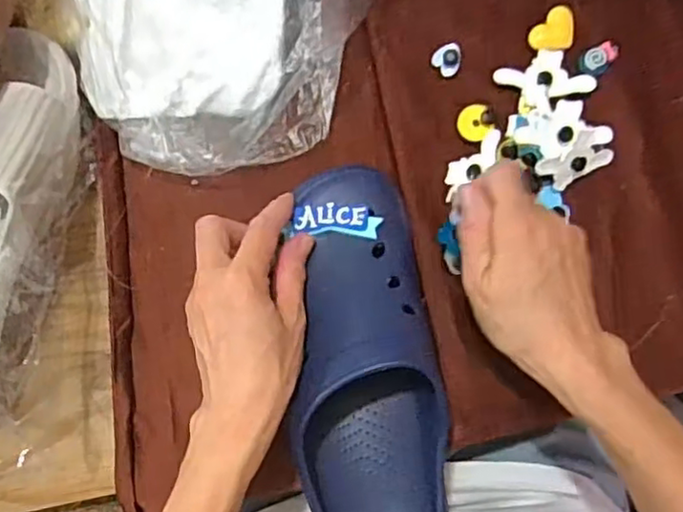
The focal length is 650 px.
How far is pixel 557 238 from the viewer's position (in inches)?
15.52

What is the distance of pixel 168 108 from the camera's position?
468 millimetres

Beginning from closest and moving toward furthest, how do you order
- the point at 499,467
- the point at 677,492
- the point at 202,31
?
the point at 677,492
the point at 202,31
the point at 499,467

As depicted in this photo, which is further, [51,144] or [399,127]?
[399,127]

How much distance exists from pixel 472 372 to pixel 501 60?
0.715ft

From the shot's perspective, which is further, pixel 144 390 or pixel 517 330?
pixel 144 390

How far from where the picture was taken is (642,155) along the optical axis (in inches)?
19.69

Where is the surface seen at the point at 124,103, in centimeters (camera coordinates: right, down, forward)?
(-15.3, -10.4, 46.3)

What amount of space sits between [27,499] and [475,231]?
1.143 ft

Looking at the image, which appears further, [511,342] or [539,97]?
[539,97]

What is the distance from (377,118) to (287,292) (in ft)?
0.547

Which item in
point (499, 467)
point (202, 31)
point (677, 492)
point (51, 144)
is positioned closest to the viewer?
point (677, 492)

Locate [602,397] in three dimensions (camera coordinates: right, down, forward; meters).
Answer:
(0.140, 0.079, 0.370)

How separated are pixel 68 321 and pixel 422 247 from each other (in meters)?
0.256

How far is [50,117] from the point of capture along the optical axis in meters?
0.412

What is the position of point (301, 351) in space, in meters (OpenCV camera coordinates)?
(-0.024, 0.056, 0.378)

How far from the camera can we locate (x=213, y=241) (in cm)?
38.4

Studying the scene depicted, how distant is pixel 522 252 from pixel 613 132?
161 millimetres

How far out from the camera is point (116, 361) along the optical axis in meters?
0.434

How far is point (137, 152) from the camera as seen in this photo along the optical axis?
45.9 centimetres

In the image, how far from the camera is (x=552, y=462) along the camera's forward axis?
0.569m

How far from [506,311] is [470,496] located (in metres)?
0.234

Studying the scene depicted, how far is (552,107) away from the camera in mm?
487
